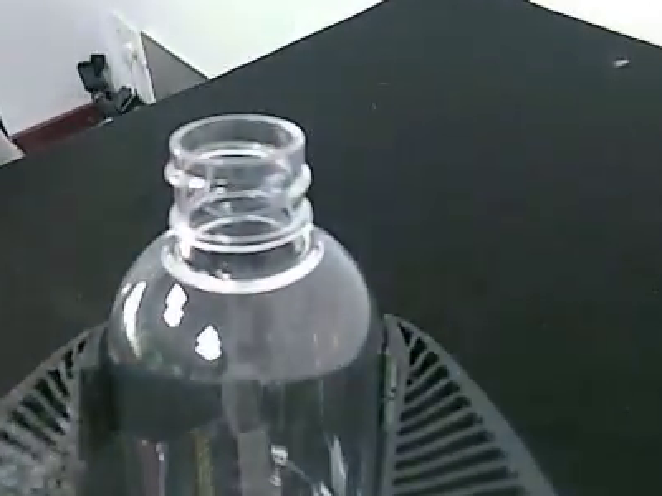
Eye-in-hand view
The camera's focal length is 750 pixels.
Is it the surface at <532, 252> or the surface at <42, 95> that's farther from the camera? the surface at <42, 95>
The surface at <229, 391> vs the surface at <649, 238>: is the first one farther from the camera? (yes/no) no
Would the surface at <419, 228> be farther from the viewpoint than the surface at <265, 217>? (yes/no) yes
